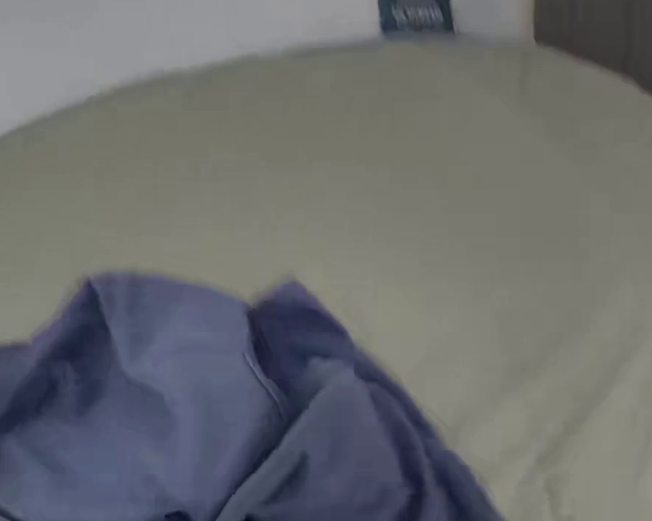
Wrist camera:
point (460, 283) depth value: 300 mm
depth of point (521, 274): 304 mm
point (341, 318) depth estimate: 280 mm
